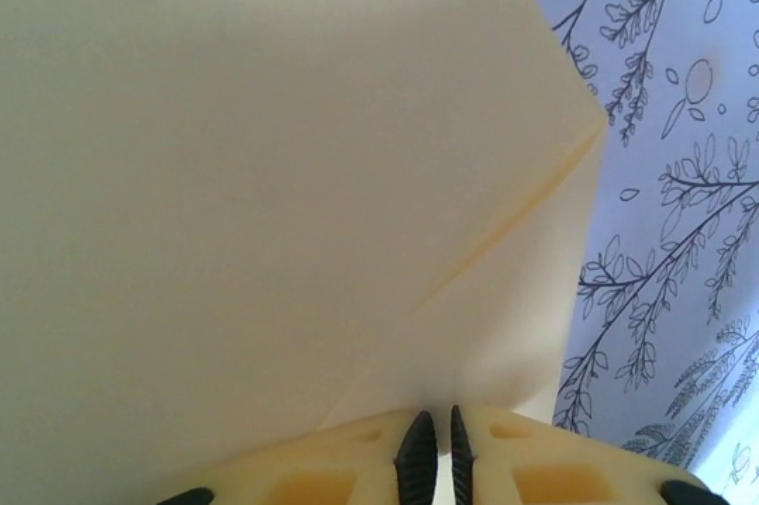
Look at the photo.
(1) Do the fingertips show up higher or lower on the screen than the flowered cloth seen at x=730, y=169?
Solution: lower
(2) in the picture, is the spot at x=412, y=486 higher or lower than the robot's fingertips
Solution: lower
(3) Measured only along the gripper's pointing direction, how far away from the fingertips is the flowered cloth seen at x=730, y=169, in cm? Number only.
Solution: 5.0
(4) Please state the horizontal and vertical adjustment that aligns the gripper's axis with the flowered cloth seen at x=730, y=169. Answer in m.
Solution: right by 0.069, up by 0.029
